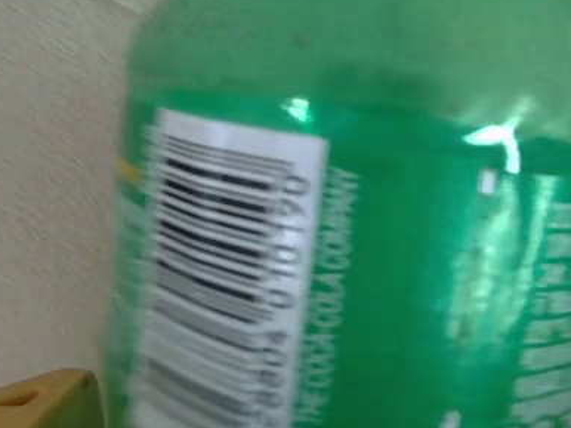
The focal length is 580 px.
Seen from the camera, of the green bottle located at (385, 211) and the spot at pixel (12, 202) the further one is the spot at pixel (12, 202).
